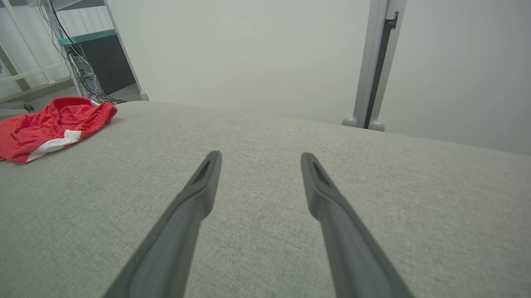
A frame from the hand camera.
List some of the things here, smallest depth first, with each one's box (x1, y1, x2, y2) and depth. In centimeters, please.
white partition panel: [108, 0, 370, 124]; 56.2 cm
black computer tower: [73, 35, 135, 95]; 172.2 cm

